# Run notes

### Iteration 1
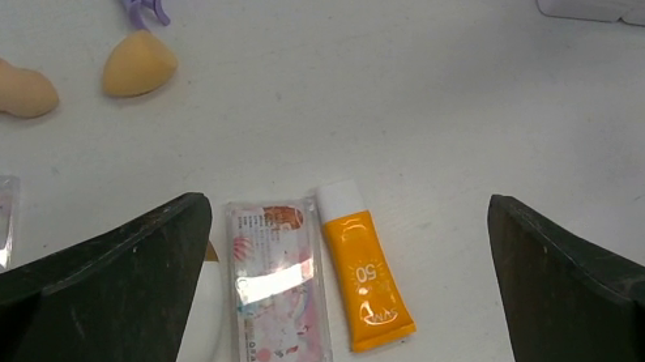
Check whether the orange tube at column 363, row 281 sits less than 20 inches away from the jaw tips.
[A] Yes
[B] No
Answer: [A] Yes
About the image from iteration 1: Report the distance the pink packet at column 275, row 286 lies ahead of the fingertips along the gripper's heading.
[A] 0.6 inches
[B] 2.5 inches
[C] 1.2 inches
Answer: [B] 2.5 inches

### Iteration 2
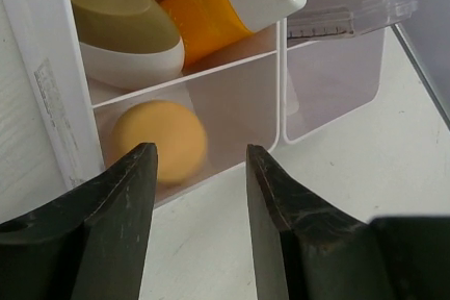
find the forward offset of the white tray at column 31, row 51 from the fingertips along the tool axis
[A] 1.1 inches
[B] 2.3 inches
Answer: [B] 2.3 inches
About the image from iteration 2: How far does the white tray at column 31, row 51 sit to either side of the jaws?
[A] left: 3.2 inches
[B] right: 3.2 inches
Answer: [A] left: 3.2 inches
